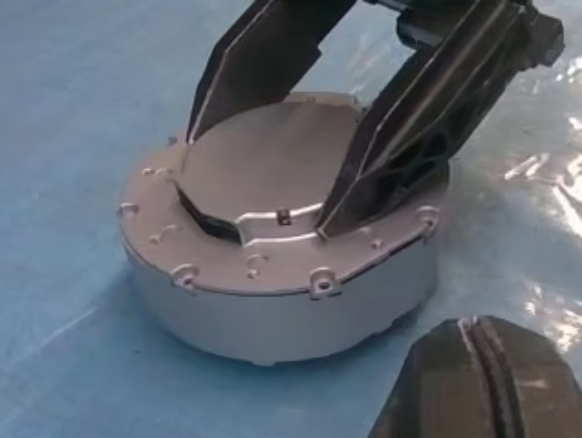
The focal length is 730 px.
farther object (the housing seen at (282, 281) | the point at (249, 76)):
The point at (249, 76)
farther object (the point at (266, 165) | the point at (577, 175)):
The point at (577, 175)
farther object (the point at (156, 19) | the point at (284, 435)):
The point at (156, 19)
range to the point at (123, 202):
21.1cm
